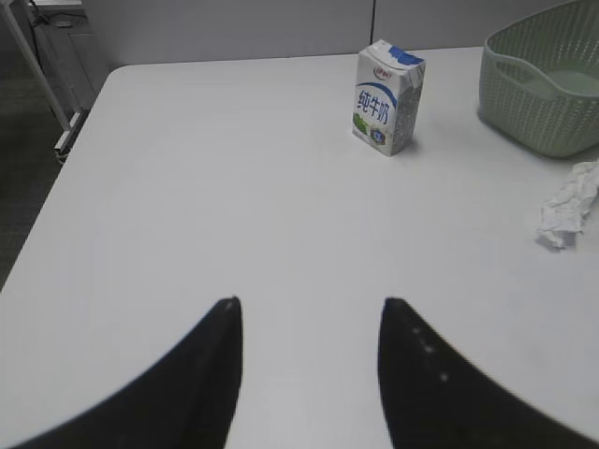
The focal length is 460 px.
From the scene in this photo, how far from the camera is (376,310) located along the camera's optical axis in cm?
39.0

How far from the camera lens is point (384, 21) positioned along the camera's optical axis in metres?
0.658

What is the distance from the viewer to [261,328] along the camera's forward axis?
38.2 cm

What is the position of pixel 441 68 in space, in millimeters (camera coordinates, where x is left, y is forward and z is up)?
(-195, 650, 200)

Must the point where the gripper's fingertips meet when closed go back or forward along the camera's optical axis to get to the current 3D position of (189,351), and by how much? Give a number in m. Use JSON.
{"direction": "back", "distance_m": 0.030}

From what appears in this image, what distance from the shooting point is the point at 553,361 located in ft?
1.160

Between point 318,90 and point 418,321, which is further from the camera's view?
point 318,90

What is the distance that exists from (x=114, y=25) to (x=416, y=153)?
0.455 meters

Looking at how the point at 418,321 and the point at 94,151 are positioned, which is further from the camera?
the point at 94,151

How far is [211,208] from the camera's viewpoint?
0.481 meters

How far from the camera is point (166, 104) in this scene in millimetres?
618

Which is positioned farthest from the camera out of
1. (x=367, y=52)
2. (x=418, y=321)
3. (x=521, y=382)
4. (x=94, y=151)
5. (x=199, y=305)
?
(x=94, y=151)

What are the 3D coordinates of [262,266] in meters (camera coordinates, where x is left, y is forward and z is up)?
(0.037, 0.427, -0.052)

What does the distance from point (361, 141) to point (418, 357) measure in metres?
0.473

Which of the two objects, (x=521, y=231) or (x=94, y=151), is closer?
(x=521, y=231)

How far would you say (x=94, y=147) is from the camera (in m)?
0.561

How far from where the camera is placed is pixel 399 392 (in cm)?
10.0

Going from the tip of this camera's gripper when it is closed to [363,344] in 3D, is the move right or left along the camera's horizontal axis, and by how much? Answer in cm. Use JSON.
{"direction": "right", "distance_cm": 4.7}

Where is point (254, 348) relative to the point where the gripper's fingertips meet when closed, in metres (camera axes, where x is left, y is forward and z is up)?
(0.041, 0.251, -0.079)

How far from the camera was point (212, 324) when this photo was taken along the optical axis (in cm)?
10.1

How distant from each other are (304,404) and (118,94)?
49.5 cm

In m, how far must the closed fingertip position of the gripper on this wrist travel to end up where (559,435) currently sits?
0.065

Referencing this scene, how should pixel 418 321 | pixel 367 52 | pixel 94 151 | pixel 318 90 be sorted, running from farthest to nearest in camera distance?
pixel 318 90 → pixel 94 151 → pixel 367 52 → pixel 418 321

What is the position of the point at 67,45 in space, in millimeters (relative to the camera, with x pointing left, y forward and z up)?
(723, 1429, 510)

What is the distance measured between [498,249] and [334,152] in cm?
20.8

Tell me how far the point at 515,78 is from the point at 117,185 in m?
0.447

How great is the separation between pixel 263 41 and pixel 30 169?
1.211 meters
